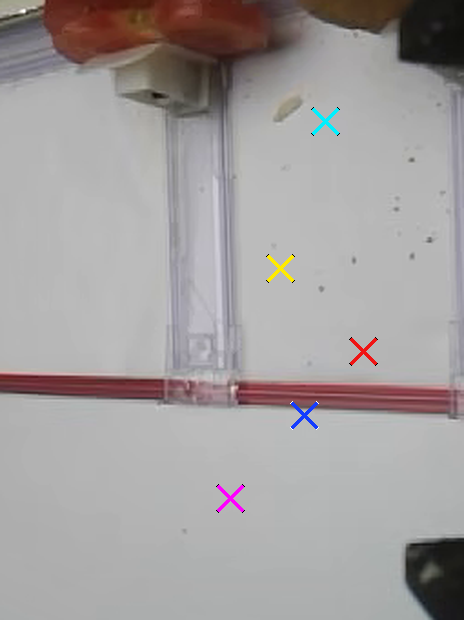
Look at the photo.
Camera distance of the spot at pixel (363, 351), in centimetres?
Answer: 35.7cm
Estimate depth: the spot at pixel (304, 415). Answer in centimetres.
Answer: 37.1cm
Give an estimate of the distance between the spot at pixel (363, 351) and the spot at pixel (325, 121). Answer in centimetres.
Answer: 9.6cm
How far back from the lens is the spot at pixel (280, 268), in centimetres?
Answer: 37.9cm
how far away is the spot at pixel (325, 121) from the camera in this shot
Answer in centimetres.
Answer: 36.6cm
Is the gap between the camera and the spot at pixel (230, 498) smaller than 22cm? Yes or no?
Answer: no
